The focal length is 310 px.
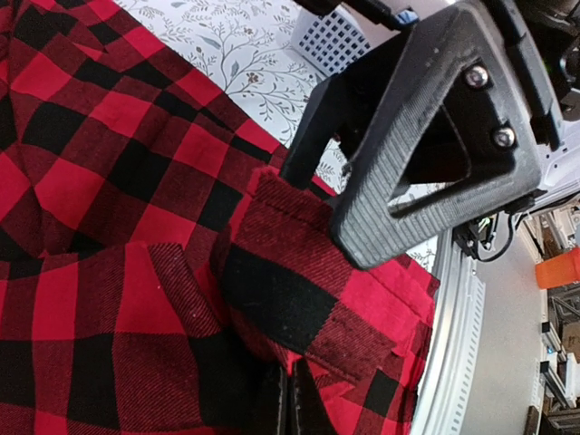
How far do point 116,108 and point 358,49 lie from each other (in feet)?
0.881

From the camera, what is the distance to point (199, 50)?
0.296 meters

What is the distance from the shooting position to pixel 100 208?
17.8cm

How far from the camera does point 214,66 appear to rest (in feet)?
0.976

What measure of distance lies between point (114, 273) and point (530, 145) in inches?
6.69

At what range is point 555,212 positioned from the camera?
3.134 ft

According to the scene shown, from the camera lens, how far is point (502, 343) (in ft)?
1.364

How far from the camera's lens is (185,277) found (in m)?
0.105

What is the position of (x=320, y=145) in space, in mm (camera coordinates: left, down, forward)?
(-13, -27, 120)

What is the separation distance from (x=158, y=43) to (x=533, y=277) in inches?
35.94

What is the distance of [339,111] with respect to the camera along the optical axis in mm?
124

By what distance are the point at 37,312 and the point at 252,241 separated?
13.9cm

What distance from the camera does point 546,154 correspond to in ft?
1.030

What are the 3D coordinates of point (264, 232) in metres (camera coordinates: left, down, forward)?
(0.007, 0.006, 0.090)

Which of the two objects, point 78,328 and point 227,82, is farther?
point 227,82

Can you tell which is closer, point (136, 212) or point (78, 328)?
point (78, 328)

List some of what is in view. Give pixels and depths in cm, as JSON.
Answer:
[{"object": "cloth", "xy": [118, 227], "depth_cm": 18.7}]

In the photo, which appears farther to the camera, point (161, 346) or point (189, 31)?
point (189, 31)
